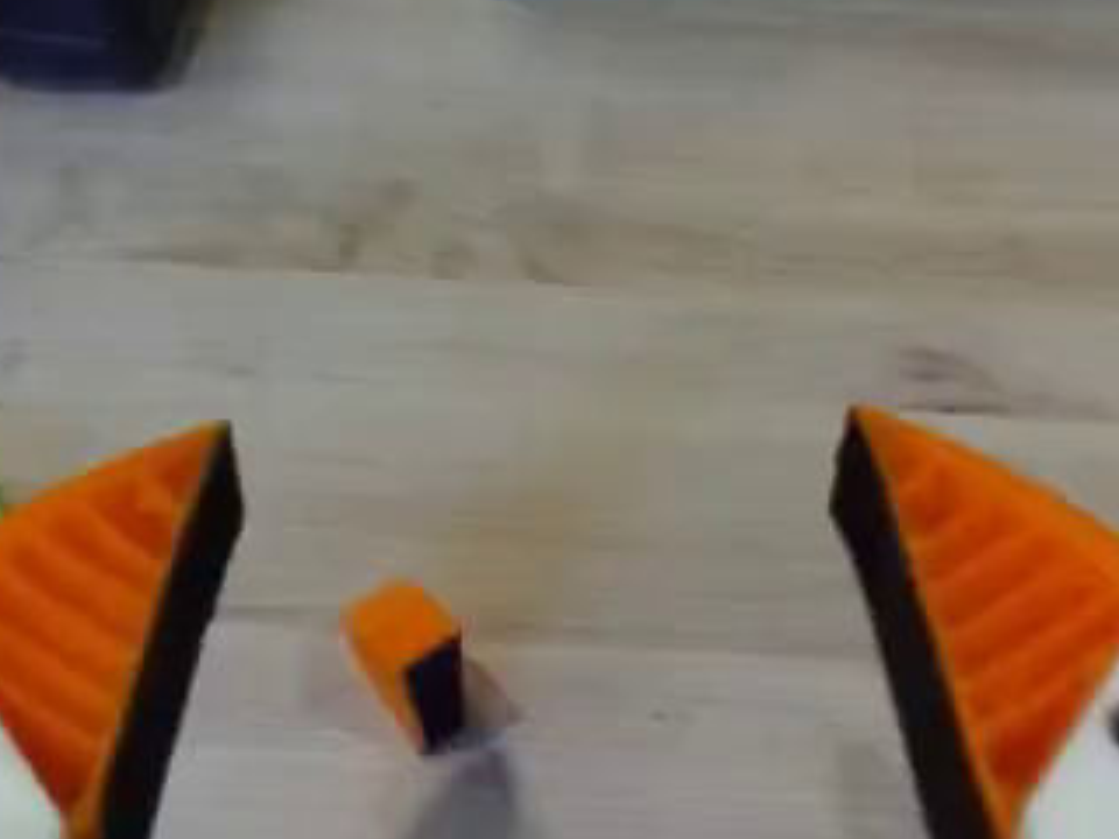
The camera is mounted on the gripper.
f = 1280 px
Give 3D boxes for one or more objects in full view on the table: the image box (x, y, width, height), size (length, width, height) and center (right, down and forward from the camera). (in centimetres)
small orange block: [343, 580, 126, 172]; [3.4, 2.2, 8.9]; [-4.2, 7.0, 36.0] cm

